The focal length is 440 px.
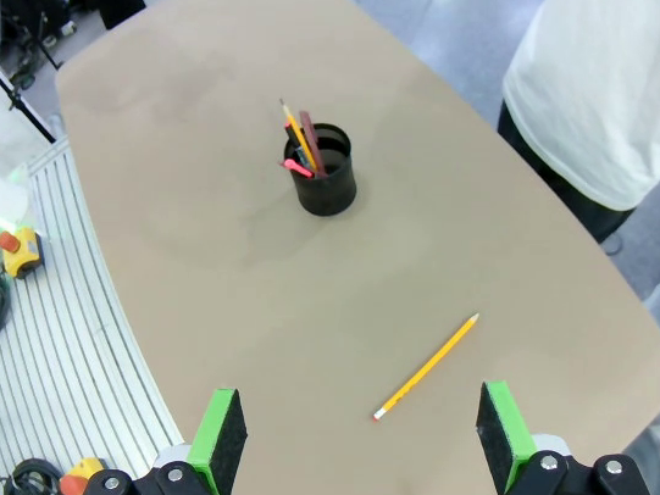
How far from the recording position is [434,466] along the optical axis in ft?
1.507

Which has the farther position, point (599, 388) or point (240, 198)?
point (240, 198)

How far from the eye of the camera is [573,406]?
0.461 m

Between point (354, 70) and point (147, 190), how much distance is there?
0.390 metres

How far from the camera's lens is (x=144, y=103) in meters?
0.740

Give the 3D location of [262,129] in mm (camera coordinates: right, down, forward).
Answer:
(-106, -185, 674)

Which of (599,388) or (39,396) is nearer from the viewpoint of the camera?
(599,388)

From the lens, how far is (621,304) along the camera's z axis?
0.500 m

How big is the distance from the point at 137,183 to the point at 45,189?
1.335 ft

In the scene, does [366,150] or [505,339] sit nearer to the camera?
[505,339]

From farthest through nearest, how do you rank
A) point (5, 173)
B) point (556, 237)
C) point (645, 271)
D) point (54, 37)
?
point (54, 37)
point (5, 173)
point (645, 271)
point (556, 237)

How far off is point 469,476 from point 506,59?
1999mm

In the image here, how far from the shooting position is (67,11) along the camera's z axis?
2416 millimetres

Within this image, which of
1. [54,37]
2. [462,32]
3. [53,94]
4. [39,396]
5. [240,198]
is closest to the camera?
[240,198]

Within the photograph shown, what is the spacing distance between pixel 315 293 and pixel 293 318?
0.141 ft

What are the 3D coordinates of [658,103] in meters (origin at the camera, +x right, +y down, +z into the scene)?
(0.451, -0.210, 0.471)

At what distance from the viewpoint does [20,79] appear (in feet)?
7.604

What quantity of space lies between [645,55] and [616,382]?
17.20 inches

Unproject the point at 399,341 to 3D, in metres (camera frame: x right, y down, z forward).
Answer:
(0.084, 0.114, 0.523)

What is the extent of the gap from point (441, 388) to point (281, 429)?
0.198 m

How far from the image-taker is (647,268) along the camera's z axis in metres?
1.392

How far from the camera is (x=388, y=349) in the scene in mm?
522

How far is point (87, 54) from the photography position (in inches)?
33.10
